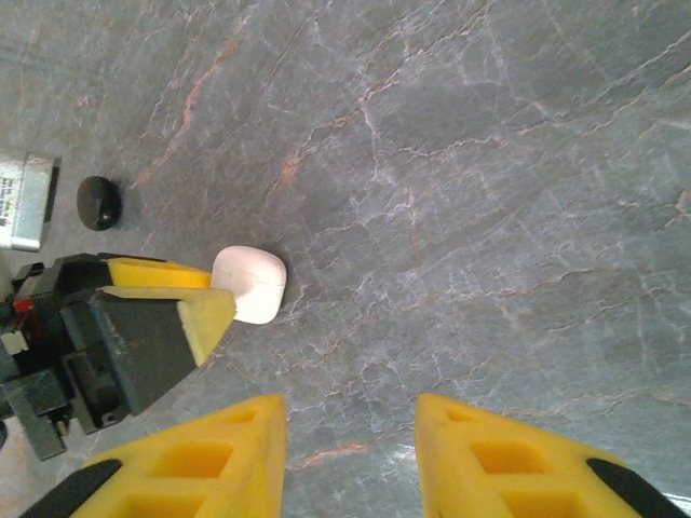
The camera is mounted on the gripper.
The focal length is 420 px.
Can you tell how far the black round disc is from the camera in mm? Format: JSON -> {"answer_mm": 362}
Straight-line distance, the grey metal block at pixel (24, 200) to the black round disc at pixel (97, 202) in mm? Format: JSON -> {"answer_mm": 202}
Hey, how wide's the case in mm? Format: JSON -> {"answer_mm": 46}
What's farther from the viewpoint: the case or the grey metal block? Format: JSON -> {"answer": "case"}
